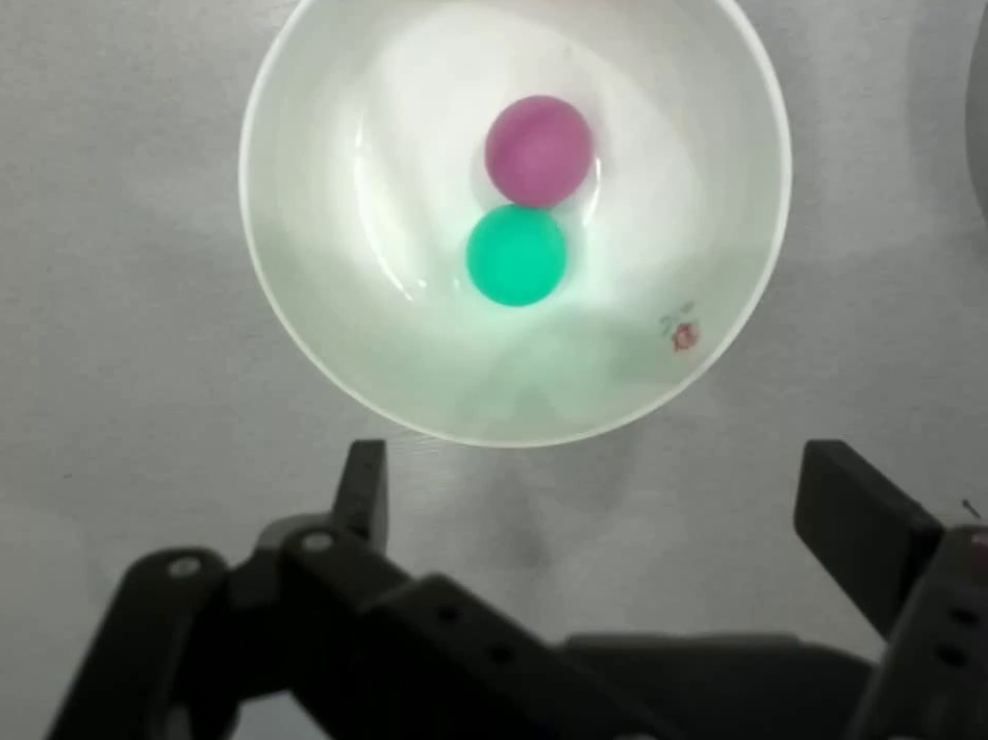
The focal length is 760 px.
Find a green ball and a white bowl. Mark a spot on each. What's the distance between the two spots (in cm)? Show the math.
Green ball: pixel (518, 247), depth: about 28.5 cm
White bowl: pixel (394, 72), depth: about 28.3 cm
Gap across the image: about 7.9 cm
Depth gap = 28.5 - 28.3 = 0.2 cm
Total distance = sqrt(gap across the image^2 + depth gap^2) = sqrt(7.9^2 + 0.2^2) = 7.9 cm
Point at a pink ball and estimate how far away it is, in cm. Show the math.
Position in the image: (537, 145)
Edges: (499, 190), (578, 111)
Size in the image = sqrt((578 - 499)^2 + (190 - 111)^2) = 112 px
Real size: about 3.9 cm
Depth = focal length * real size / size in the image = 760 * 3.9 / 112 = 26.5 cm
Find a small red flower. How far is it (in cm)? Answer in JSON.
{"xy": [685, 332], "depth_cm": 27.1}
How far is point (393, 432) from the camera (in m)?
0.380
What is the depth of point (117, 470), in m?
0.414
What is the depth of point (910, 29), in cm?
27.6
